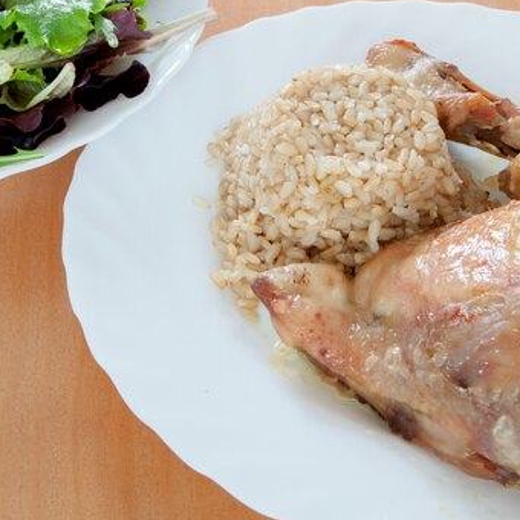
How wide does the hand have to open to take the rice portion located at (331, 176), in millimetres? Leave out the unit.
66
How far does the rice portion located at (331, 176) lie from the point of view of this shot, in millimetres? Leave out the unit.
450
